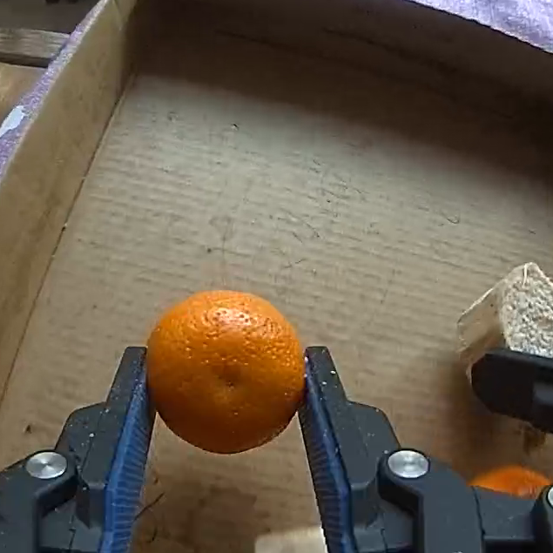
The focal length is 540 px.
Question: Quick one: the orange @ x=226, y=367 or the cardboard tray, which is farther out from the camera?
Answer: the cardboard tray

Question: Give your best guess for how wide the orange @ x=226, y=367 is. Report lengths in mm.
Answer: 32 mm

